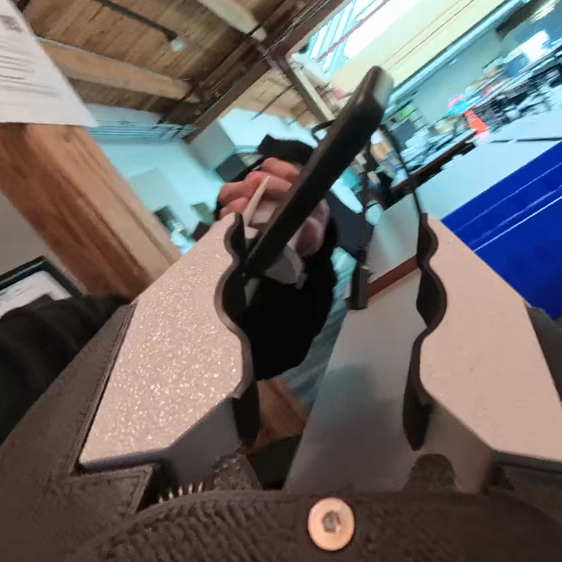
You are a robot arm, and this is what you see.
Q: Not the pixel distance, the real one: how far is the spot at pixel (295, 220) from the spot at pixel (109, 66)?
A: 479.1 centimetres.
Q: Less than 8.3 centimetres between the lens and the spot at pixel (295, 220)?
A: No.
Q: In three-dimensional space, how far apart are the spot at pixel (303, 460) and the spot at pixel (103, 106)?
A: 524.7 centimetres.
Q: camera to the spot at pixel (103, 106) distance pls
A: 473.1 centimetres.
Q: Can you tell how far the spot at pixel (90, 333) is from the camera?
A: 52.2 centimetres.
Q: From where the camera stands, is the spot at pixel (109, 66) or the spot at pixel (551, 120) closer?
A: The spot at pixel (551, 120).
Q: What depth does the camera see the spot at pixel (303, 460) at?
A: 46.3 centimetres.
